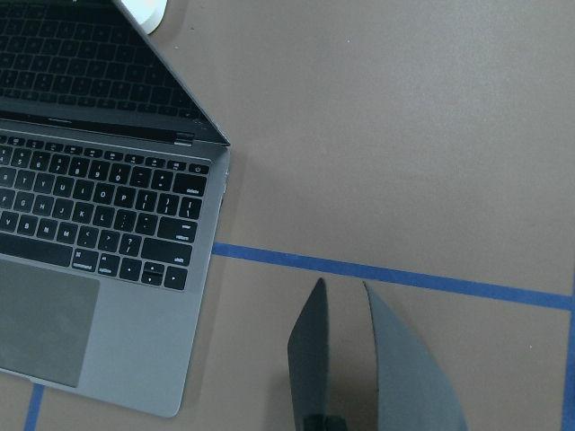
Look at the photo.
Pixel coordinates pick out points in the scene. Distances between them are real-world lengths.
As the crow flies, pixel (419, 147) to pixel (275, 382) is 8.2 in.
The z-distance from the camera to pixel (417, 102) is 12.7 in.
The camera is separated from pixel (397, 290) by 12.0 in.
